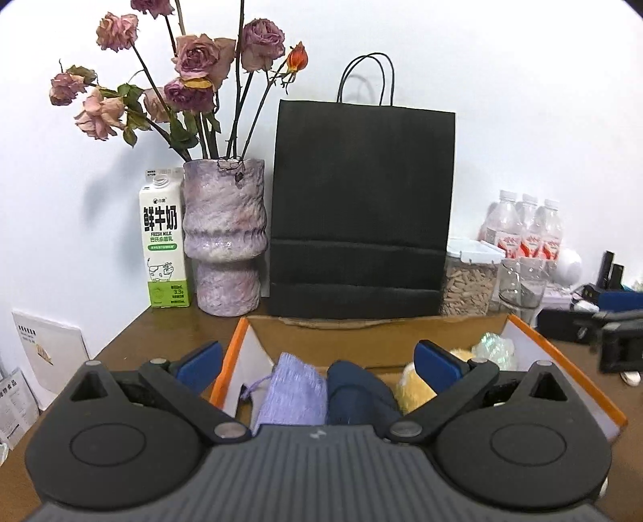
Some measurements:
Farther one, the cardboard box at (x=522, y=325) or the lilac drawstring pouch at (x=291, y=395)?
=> The cardboard box
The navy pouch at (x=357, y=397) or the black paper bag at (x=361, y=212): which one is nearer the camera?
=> The navy pouch
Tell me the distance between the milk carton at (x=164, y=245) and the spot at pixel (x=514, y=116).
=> 0.690m
